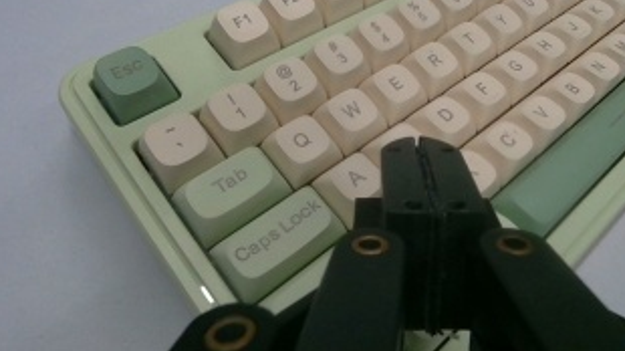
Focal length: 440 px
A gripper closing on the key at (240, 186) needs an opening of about 1.7 cm.
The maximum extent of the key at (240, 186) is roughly 2.7 cm.
